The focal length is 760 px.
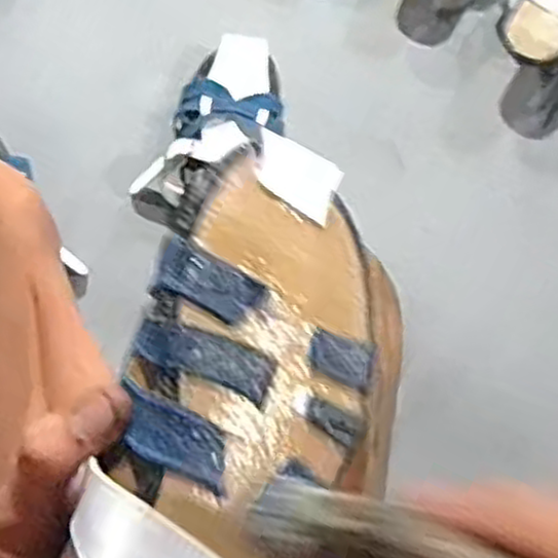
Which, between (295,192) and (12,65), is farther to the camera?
(12,65)

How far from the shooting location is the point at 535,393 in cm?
71.7

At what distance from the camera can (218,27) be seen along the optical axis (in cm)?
77.3

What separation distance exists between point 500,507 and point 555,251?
0.613m

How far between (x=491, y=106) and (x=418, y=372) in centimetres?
28.3

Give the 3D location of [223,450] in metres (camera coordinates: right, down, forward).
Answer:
(-0.018, 0.056, 0.250)

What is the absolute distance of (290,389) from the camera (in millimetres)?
271

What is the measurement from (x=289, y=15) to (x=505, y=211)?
298 millimetres

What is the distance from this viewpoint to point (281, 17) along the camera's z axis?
2.575 ft

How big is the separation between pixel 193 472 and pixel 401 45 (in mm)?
647

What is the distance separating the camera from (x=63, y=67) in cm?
75.0

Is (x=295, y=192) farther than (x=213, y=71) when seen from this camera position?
No

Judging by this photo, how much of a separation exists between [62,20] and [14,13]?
4.5 centimetres

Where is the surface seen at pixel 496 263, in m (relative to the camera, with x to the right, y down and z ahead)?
(0.215, -0.015, 0.750)

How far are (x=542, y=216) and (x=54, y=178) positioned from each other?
1.567ft

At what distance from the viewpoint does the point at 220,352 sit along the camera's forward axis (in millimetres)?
260

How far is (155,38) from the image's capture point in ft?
2.509

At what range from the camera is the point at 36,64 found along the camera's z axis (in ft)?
2.443

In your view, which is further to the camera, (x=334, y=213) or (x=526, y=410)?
(x=526, y=410)

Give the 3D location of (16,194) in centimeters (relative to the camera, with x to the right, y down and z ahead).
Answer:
(-14.2, -4.6, 41.3)

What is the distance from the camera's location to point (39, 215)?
0.431 metres
